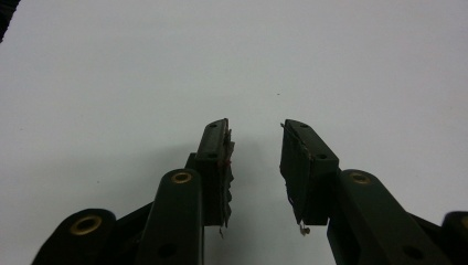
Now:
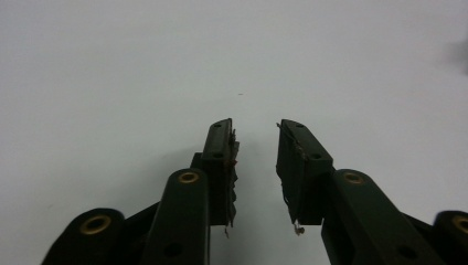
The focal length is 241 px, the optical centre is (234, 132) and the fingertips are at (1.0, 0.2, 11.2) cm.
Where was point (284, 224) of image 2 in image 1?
[290, 224]
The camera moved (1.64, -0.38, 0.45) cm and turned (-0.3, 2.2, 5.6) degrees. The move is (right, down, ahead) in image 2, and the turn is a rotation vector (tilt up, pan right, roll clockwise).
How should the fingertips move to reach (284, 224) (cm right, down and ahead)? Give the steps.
Match in image 1: (290, 224)
Lens distortion: small
Corrected for the turn = (290, 224) rotated by (0.3, -2.2, -5.6) degrees = (289, 216)
Parallax in y = 216 - 224 = -8 px, too small to triangulate
Depth by eye: about 12.7 cm
Right of the camera = (x - centre x) * depth / focal length = (284 - 234) * 12.7 / 241 = 2.6 cm
Down from the camera = (y - centre y) * depth / focal length = (224 - 132) * 12.7 / 241 = 4.8 cm
Offset = (right, down, depth) - fingertips = (2.6, 4.8, 12.7) - (1.0, 0.2, 11.2) = (1.6, 4.6, 1.5) cm
Is that point where the fingertips would close? no
